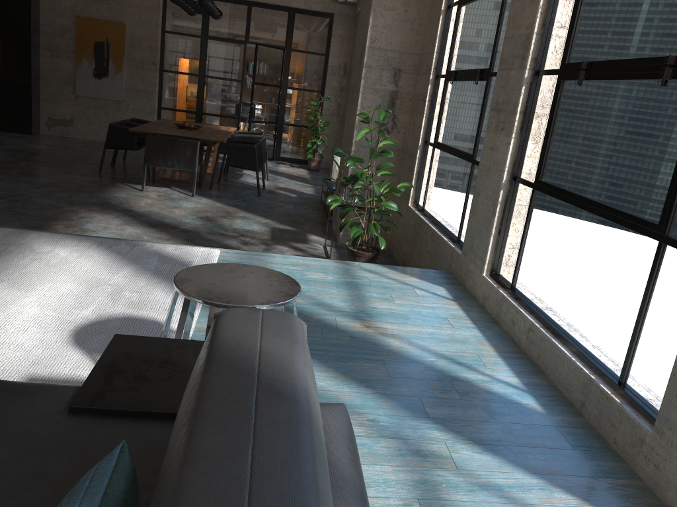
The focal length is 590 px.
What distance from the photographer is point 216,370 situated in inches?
40.6

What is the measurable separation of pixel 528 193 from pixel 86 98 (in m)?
10.8

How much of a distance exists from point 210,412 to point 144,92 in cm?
1208

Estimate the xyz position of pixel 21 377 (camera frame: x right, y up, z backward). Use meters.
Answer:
(-1.18, -0.46, -2.18)

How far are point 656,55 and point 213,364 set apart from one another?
2231 mm

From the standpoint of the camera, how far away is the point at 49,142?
35.9 feet

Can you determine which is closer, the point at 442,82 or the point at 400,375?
the point at 400,375

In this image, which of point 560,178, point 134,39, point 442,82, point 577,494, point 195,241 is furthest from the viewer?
point 134,39

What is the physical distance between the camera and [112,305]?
2919 mm

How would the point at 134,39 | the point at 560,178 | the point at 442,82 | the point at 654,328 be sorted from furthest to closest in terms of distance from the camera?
the point at 134,39 > the point at 442,82 > the point at 560,178 > the point at 654,328

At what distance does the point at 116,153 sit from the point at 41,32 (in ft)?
13.1

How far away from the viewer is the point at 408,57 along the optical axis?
607 cm

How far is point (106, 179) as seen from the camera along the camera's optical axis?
8.25 meters

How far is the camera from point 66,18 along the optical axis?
37.2ft

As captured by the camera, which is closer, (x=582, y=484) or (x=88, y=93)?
(x=582, y=484)

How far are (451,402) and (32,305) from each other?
2003 millimetres

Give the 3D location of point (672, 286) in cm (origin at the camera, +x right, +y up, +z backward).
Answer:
(122, -12, -214)

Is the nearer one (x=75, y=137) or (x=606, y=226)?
(x=606, y=226)

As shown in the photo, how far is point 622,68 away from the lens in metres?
2.57

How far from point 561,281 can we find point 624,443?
3.02 feet

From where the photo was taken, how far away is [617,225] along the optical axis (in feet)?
8.21

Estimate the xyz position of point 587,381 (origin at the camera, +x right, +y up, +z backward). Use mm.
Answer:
(1055, -545, -2485)

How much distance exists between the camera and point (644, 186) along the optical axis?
2.35 metres
